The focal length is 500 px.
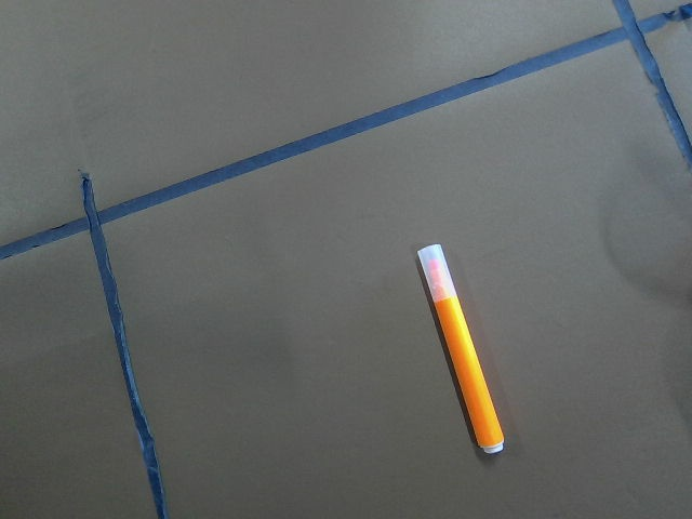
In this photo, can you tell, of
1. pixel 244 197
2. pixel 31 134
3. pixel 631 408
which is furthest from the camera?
pixel 31 134

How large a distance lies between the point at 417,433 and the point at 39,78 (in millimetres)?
387

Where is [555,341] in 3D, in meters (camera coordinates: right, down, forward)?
(0.133, 0.050, 0.320)

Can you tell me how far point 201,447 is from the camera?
338mm

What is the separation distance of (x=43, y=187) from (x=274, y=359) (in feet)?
0.719

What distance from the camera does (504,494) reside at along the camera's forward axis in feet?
1.023

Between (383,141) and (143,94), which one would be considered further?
(143,94)

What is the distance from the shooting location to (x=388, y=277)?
338mm

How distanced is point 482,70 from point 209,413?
0.989 ft

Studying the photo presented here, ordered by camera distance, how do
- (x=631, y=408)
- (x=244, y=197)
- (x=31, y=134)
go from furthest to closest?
(x=31, y=134) → (x=244, y=197) → (x=631, y=408)

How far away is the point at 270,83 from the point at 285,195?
0.279ft

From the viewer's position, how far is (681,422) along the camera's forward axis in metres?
0.305

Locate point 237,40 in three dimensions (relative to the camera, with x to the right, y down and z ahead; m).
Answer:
(-0.081, -0.166, 0.375)

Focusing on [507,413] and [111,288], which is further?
[111,288]

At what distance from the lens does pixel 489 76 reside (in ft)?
1.143

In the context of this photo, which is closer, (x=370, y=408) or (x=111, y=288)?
(x=370, y=408)

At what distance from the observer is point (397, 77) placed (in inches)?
14.03

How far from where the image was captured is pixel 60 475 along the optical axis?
34.6cm

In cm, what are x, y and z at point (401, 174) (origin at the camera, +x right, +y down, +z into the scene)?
(3.8, -6.1, 34.7)

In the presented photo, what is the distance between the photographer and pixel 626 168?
0.330m

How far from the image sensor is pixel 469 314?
0.329 metres

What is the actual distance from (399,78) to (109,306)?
0.860ft

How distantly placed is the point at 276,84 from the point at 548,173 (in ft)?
0.660
